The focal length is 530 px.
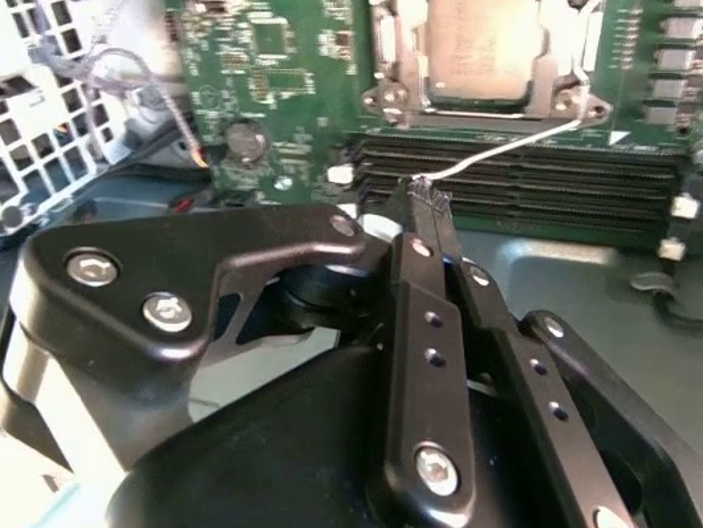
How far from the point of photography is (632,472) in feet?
0.298

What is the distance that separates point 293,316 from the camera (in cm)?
11.0

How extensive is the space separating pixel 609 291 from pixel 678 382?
0.050 metres

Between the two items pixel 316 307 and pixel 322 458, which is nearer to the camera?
pixel 322 458

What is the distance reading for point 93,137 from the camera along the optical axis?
0.287 meters

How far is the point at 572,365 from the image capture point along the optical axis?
0.103 metres

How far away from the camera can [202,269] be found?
0.278ft

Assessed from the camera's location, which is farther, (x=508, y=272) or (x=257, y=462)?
(x=508, y=272)

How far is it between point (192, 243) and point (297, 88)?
168mm

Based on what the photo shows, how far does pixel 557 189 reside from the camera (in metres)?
0.224

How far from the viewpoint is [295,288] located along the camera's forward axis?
0.108 m

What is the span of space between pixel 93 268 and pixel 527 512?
2.70 inches

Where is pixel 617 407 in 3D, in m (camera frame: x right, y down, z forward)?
(0.049, 0.027, 0.095)

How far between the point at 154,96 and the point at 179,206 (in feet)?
0.216

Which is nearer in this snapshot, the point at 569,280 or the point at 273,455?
the point at 273,455

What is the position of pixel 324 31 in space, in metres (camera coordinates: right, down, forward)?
(-0.011, -0.098, 0.218)

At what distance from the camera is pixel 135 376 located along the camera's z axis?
0.231 ft
